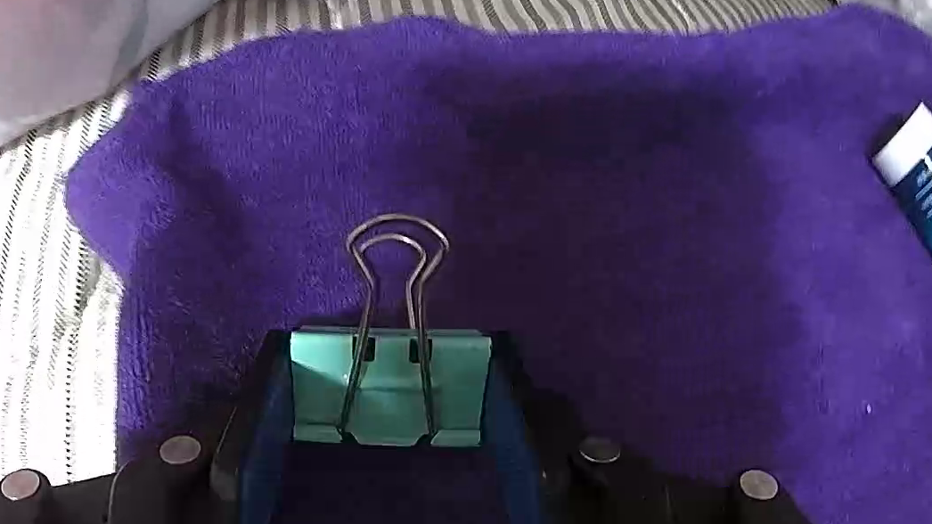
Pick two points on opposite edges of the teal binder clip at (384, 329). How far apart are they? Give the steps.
Physical size ~ 3.7 cm
Opposite edges: (301, 329), (475, 331)
Size in pixels = sqrt((475 - 301)**2 + (331 - 329)**2) = 174 px
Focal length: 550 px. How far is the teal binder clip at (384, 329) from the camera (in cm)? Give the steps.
Depth = focal length * physical size / size in pixels = 550 * 3.7 / 174 = 11.7 cm
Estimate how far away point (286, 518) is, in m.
0.107
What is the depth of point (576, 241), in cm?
14.2
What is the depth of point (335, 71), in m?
0.131
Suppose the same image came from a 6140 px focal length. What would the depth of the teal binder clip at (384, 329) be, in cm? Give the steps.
Depth = focal length * physical size / size in pixels = 6140 * 3.7 / 174 = 130.6 cm
